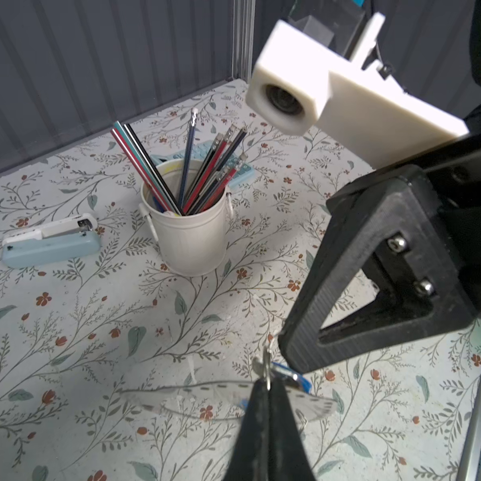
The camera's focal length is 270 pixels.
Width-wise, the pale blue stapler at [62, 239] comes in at 4.9 cm.
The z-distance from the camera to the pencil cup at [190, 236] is 30.7 cm.
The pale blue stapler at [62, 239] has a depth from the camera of 34.6 cm.
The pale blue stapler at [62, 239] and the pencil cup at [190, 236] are 18.0 cm apart.
